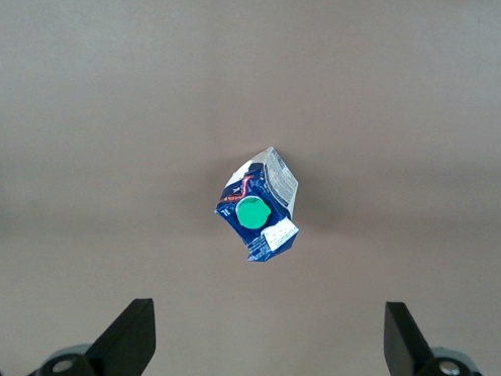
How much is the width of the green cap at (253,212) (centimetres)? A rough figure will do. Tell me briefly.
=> Probably around 3 centimeters.
